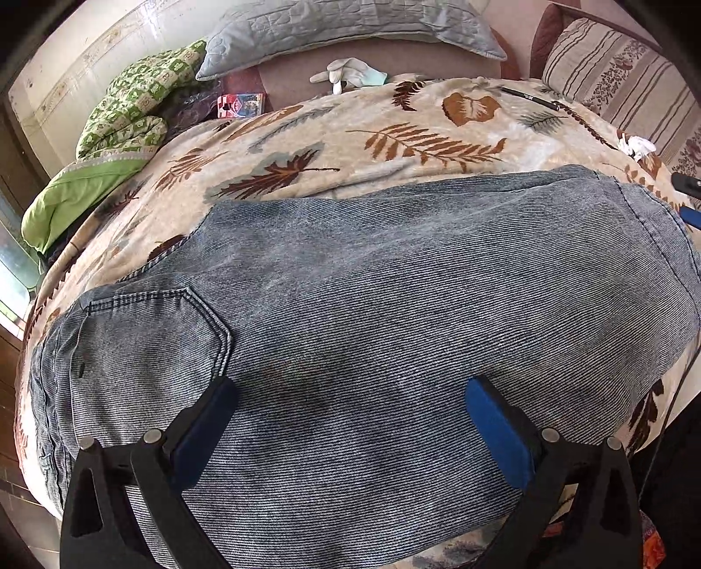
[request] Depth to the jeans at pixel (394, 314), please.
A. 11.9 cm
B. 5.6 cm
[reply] A
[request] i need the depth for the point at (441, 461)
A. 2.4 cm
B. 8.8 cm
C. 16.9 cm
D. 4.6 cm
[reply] B
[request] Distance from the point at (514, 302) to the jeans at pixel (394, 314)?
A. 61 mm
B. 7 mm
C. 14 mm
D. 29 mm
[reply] A
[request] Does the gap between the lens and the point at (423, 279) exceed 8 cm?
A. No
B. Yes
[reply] B
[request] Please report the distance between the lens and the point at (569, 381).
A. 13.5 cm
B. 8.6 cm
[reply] B
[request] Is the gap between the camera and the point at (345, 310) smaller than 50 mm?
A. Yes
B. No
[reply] B
